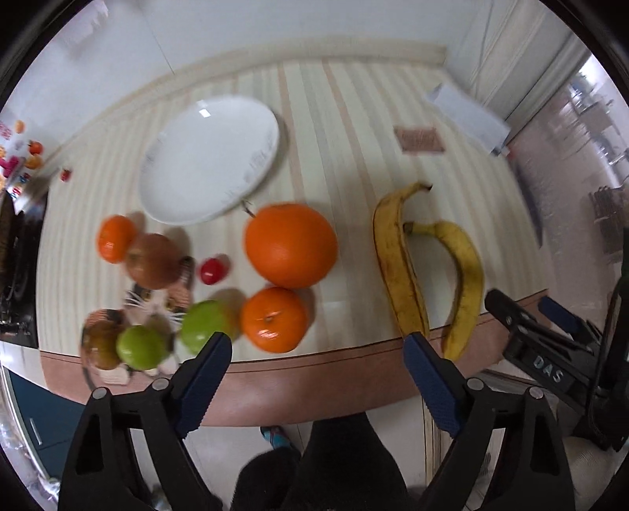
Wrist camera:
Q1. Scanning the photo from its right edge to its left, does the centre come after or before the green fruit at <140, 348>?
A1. before

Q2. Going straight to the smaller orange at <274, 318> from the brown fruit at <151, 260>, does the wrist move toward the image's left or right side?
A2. right

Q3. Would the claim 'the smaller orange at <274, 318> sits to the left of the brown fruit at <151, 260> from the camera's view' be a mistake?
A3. yes

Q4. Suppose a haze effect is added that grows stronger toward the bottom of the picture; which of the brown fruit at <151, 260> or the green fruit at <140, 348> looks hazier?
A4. the green fruit

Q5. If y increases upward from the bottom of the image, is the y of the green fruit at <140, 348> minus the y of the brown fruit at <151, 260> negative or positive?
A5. negative

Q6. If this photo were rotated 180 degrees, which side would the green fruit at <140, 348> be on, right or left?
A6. right

